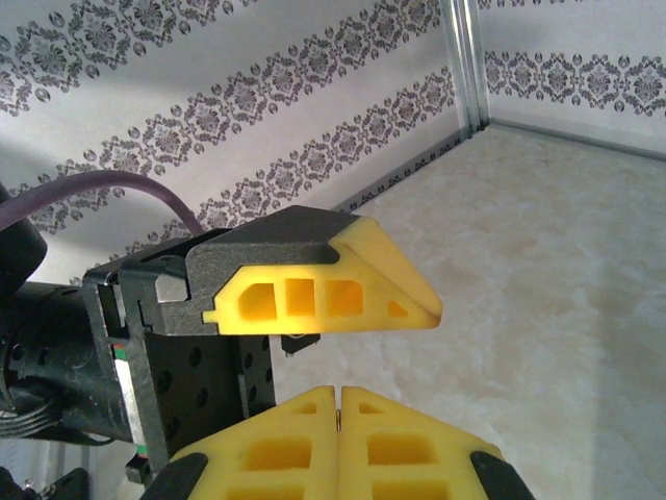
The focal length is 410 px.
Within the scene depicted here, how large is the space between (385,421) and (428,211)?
51.6 centimetres

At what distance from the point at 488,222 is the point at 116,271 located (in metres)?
0.47

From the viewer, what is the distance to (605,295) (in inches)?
14.80

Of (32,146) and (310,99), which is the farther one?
(310,99)

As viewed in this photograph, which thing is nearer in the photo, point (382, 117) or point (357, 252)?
point (357, 252)

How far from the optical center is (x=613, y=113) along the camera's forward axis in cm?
53.0

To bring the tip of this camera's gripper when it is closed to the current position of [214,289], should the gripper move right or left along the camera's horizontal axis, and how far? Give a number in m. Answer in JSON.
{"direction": "left", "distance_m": 0.031}

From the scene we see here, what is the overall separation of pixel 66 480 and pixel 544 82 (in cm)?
77.9

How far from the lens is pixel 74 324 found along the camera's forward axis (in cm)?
14.6

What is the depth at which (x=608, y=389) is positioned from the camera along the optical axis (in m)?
0.32

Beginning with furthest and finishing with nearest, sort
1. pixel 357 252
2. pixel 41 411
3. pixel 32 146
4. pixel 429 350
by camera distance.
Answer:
pixel 32 146
pixel 429 350
pixel 41 411
pixel 357 252

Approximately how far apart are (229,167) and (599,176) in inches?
19.21

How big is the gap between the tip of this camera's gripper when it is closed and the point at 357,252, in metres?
0.04

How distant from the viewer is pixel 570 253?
42.6cm

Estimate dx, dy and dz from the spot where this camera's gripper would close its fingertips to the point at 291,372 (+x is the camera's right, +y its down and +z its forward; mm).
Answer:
(-45, 90, 343)

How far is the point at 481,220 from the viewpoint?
515 mm

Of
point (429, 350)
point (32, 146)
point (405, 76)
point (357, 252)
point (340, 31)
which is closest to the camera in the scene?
point (357, 252)

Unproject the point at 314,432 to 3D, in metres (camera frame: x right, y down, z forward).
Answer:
(-0.003, 0.031, 0.070)

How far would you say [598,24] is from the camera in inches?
19.25

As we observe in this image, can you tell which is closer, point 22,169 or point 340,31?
point 22,169

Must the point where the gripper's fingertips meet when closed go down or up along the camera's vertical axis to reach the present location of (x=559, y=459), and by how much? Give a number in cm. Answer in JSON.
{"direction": "down", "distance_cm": 11.2}

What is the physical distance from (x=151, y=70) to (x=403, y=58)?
373 mm

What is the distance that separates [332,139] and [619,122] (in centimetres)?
39.3

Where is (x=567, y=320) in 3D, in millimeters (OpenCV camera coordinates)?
(214, 60, 370)

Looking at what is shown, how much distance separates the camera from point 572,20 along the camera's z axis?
51.3cm

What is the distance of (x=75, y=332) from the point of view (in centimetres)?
14.3

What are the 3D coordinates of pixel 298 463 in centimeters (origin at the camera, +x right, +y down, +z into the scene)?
(-0.6, 3.7, 7.2)
